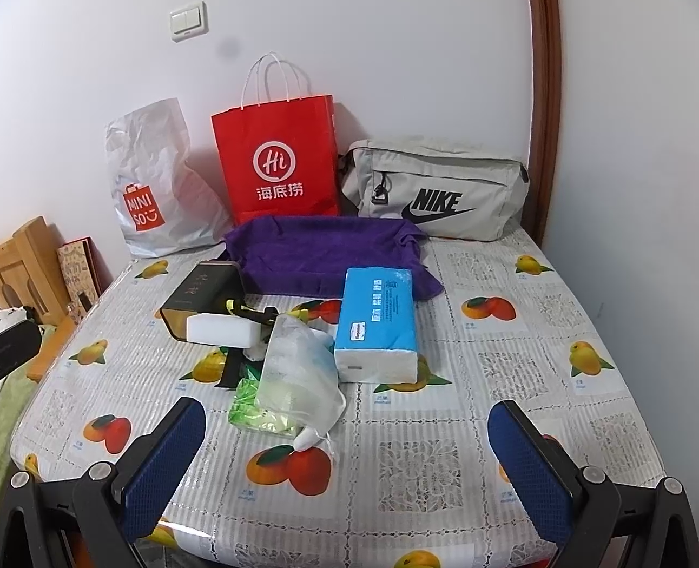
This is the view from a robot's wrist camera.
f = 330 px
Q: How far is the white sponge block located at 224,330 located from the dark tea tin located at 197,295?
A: 10.2 cm
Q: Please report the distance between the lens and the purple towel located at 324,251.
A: 61.1 cm
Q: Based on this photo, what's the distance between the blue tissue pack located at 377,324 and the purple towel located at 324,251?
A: 28.1 cm
